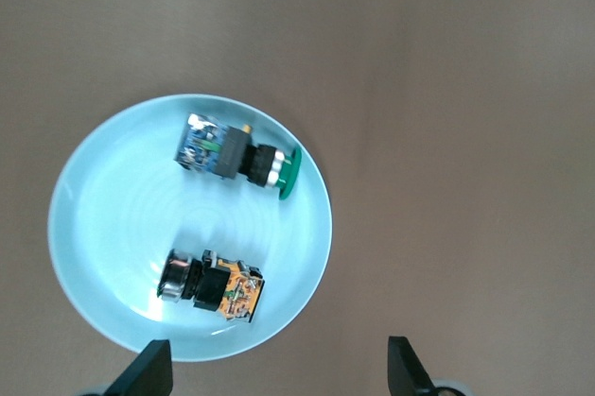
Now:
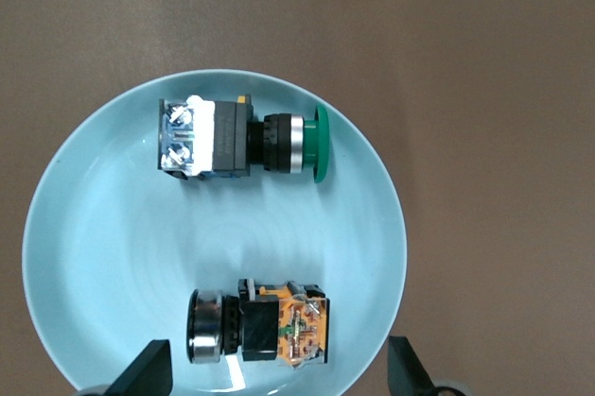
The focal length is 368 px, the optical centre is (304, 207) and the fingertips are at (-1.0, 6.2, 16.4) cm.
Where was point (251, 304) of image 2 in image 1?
[211, 269]
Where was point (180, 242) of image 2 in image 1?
[169, 211]
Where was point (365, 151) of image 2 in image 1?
[320, 188]
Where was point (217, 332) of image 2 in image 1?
[182, 282]
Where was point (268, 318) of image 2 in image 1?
[220, 282]
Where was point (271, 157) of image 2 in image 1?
[254, 174]
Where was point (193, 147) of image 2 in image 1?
[203, 153]
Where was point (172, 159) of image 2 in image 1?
[187, 156]
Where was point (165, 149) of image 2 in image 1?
[182, 148]
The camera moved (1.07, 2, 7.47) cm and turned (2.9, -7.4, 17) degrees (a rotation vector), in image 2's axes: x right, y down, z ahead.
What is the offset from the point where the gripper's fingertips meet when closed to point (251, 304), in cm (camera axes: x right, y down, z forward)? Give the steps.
Same point in image 1: (211, 269)
Lens distortion: small
Without the rotation = (211, 269) rotated by (-2.9, 7.4, -17) degrees = (283, 304)
Parallax in x = 283 - 251 = 32 px
Pixels from centre = 283 - 304 = -21 px
Depth = (focal length * move right - pixels from centre * move ahead) / parallax = (368 * 1.07 - (-21) * 7.47) / 32 = (393.76 - (-156.87)) / 32 = 550.63 / 32 = 17.2 cm
Right of the camera = (x - centre x) * depth / focal length = (251 - 304) * 17.2 / 368 = -2.5 cm
Down from the camera = (y - centre y) * depth / focal length = (304 - 207) * 17.2 / 368 = 4.5 cm
From the fingertips = (right, down, depth) - fingertips = (-2.5, 4.5, 17.2) - (-1.0, 6.2, 16.4) = (-1.5, -1.7, 0.8) cm
Between the fingers? maybe
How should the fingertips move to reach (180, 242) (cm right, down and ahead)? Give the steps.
Same point in image 1: (169, 211)
Lens distortion: small
Without the rotation = (169, 211) rotated by (-2.9, 7.4, -17) degrees = (229, 260)
Parallax in x = 229 - 180 = 49 px
Pixels from centre = 229 - 304 = -75 px
Depth = (focal length * move right - pixels from centre * move ahead) / parallax = (368 * 1.07 - (-75) * 7.47) / 49 = (393.76 - (-560.25)) / 49 = 954.01 / 49 = 19.5 cm
Right of the camera = (x - centre x) * depth / focal length = (180 - 304) * 19.5 / 368 = -6.6 cm
Down from the camera = (y - centre y) * depth / focal length = (242 - 207) * 19.5 / 368 = 1.9 cm
From the fingertips = (right, down, depth) - fingertips = (-6.6, 1.9, 19.5) - (-1.0, 6.2, 16.4) = (-5.6, -4.3, 3.1) cm
Between the fingers? no
